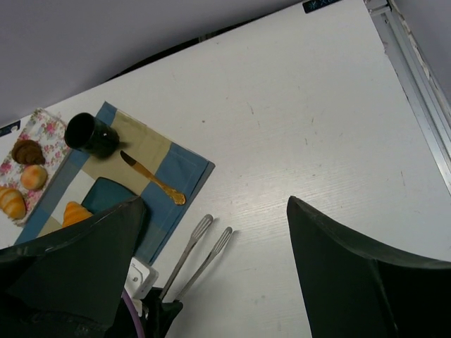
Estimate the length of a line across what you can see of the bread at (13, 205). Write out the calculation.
Real size ≈ 8.3 cm
Opposite edges: (13, 188), (13, 218)
Size in the image = 218 − 188 = 30 px
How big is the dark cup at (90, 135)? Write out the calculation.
Real size ≈ 11.8 cm
Opposite edges: (68, 124), (115, 148)
Size in the image = √((115 − 68)² + (148 − 124)²) = 53 px
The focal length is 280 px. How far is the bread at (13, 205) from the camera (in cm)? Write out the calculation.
Distance = focal length × real size ÷ size in the image = 280 × 8.3 ÷ 30 = 77.5 cm
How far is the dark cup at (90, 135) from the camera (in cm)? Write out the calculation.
Distance = focal length × real size ÷ size in the image = 280 × 11.8 ÷ 53 = 62.3 cm
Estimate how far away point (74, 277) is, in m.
0.080
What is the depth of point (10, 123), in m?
0.857
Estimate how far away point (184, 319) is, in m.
0.517
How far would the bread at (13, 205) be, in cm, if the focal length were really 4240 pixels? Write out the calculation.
Distance = focal length × real size ÷ size in the image = 4240 × 8.3 ÷ 30 = 1173.1 cm
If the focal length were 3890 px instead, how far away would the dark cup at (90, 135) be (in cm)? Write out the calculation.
Distance = focal length × real size ÷ size in the image = 3890 × 11.8 ÷ 53 = 866.1 cm
